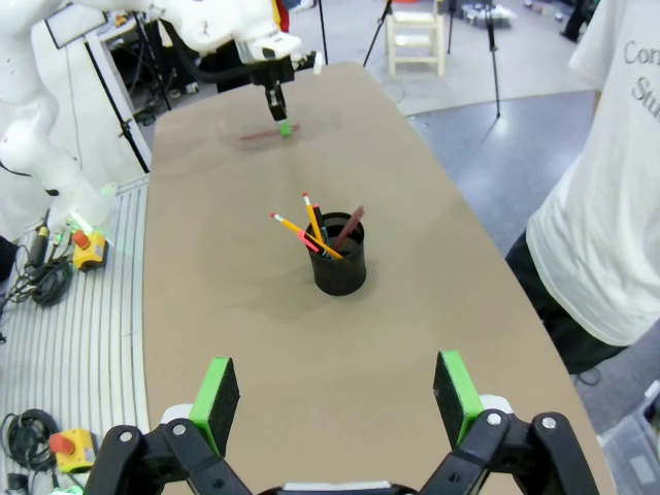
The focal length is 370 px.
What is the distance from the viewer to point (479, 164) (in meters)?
2.02

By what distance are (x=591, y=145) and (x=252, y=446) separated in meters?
0.67

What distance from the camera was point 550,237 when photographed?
625mm

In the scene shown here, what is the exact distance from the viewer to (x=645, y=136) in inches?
13.65

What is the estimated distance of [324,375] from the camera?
1.635 ft

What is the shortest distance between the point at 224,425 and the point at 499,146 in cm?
236.9

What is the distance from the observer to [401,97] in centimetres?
246.3

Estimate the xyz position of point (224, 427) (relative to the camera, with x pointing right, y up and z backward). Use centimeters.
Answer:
(-3.7, -5.8, -11.8)

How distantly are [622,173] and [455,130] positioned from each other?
77.42 inches

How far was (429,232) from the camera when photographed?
2.021ft

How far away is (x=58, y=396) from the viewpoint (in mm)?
643

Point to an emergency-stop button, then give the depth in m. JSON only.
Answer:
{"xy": [62, 446], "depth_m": 0.485}

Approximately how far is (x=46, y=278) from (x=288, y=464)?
2.685ft

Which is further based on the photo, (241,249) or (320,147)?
(320,147)

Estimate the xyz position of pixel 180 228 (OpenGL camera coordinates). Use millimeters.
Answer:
(-291, 60, -687)

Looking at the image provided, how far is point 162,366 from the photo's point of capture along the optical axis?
52.8cm

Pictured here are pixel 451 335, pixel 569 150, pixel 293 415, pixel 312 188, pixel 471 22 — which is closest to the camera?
pixel 293 415

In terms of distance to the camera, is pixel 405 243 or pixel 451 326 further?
pixel 405 243
